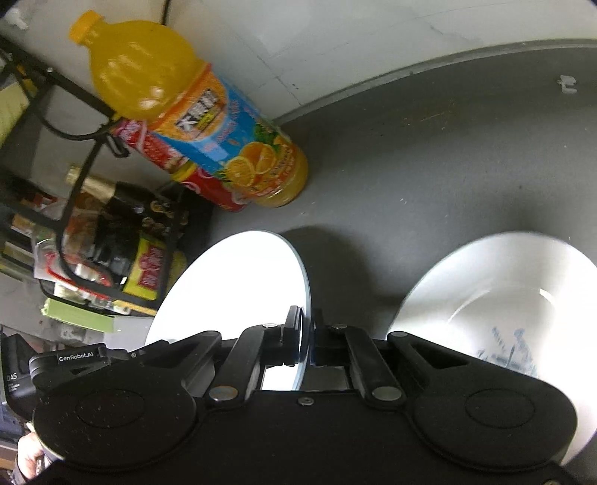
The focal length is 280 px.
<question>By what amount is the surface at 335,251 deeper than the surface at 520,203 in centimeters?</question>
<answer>7.8 cm.</answer>
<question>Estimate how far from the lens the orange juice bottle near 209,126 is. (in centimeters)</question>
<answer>18.8 cm.</answer>
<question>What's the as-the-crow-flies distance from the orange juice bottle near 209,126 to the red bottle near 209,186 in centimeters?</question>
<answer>10.6 cm.</answer>
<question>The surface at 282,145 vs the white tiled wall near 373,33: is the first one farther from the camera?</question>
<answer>Yes.</answer>
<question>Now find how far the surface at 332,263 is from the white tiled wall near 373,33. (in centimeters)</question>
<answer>20.8 cm.</answer>
